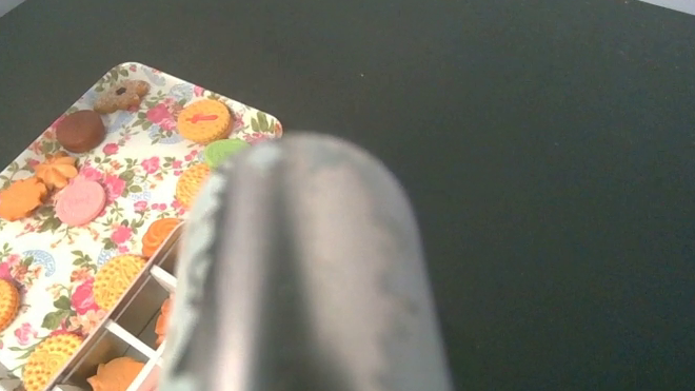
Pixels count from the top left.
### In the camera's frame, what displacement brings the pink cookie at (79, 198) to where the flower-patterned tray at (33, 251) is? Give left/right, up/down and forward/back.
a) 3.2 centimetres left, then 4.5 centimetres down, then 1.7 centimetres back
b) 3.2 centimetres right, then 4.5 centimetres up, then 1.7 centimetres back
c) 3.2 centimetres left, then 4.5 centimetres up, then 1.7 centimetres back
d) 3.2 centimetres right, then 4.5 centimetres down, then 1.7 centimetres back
a

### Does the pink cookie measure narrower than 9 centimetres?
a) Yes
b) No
a

